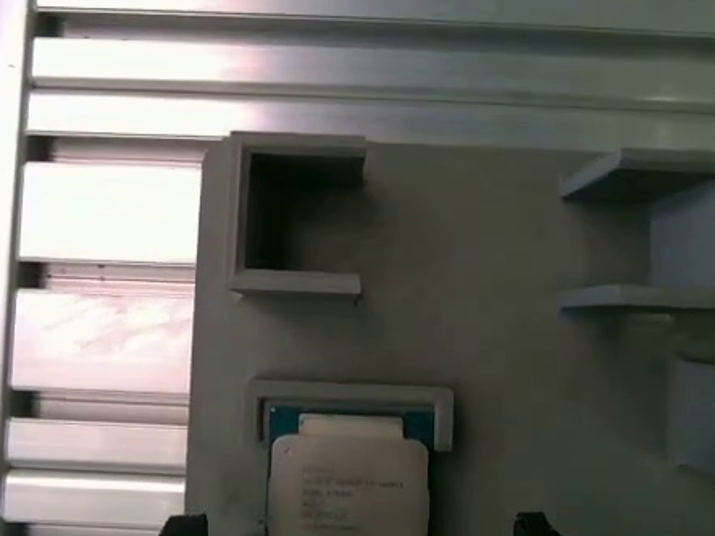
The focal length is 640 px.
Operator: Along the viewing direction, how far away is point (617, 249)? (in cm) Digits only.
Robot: 19.5
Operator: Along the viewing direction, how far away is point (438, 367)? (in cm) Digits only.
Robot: 19.0
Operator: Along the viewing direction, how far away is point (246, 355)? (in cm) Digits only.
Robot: 18.7
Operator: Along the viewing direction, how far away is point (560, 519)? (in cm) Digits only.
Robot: 18.9
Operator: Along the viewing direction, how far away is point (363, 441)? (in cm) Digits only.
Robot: 17.3
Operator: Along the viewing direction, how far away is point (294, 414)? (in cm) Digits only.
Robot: 17.6
